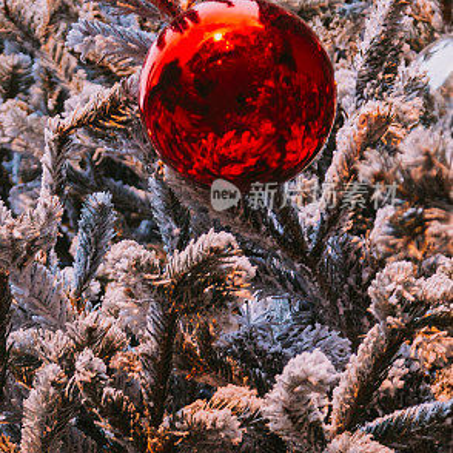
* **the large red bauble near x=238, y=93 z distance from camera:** 87.8 cm
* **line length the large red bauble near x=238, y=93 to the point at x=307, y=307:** 22.7 cm
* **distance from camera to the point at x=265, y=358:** 102.1 cm
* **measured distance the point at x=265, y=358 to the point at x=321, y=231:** 10.6 cm
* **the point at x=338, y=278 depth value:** 100.9 cm
